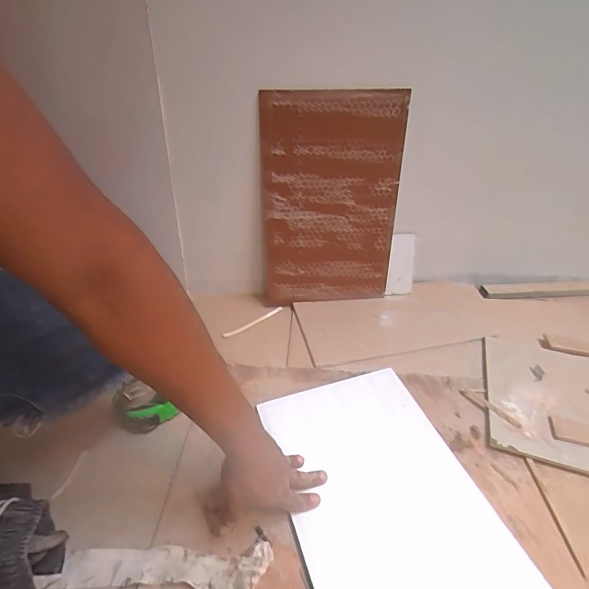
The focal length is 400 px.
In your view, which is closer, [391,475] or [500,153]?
[391,475]

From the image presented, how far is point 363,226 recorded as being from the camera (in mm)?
751

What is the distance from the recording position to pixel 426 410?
61.0 centimetres

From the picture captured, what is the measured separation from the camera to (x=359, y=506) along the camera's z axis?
0.531 metres

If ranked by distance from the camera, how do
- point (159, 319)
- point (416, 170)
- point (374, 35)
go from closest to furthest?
point (159, 319) → point (374, 35) → point (416, 170)

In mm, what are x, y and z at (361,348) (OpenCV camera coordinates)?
(123, 98, 724)

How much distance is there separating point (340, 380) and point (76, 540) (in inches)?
16.18

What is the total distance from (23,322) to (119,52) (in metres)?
0.349

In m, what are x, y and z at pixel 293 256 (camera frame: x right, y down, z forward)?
(-0.002, -0.074, 0.773)

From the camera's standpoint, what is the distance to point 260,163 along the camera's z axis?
27.28 inches

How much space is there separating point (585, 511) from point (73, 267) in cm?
63.0

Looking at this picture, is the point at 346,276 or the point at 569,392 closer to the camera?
the point at 569,392

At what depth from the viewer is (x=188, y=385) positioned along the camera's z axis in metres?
0.340

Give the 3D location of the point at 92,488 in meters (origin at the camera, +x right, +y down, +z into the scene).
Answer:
(-0.269, 0.259, 0.529)

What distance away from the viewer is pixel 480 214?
31.27 inches

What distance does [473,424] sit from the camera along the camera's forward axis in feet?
1.959

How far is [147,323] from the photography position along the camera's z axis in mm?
310

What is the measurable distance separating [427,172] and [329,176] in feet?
0.701

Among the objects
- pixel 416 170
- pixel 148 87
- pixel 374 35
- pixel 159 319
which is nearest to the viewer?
pixel 159 319

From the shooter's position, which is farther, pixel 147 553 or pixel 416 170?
pixel 416 170

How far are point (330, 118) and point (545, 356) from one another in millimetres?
554

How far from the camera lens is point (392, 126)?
65.9cm

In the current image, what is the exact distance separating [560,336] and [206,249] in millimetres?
686
